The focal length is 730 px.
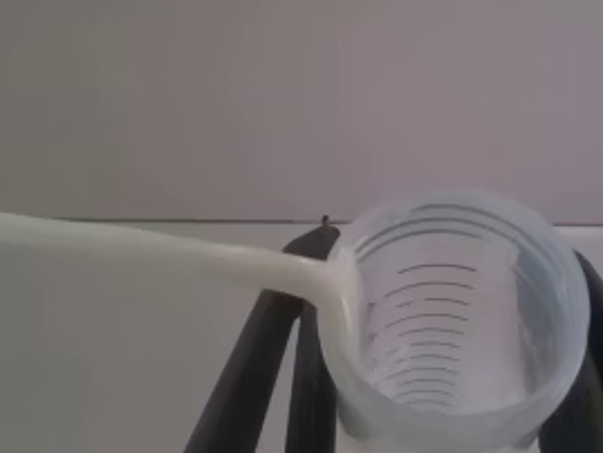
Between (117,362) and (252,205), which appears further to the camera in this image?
(252,205)

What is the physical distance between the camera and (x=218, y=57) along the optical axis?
1.10m

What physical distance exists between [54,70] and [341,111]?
41.7cm

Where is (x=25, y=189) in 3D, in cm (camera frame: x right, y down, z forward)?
(-40.6, -5.2, 113.2)

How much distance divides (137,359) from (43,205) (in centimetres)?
28.2

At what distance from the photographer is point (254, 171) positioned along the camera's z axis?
1123 millimetres

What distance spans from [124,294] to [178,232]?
0.12 m

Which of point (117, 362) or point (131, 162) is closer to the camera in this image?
point (117, 362)

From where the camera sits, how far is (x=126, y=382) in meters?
1.03

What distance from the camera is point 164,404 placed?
3.349ft

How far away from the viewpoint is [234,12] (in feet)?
3.56

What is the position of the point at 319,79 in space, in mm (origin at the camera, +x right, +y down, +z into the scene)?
(30, -214, 1096)

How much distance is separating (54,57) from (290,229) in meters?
0.42

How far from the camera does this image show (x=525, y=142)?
1107mm

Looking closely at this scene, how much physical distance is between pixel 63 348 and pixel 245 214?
0.33 m

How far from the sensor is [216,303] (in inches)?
42.49

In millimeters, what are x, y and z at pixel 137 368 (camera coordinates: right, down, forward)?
(-229, 203, 1041)

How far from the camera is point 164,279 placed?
1.10 m

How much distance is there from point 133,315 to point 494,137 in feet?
1.97

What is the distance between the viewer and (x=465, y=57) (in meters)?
1.09
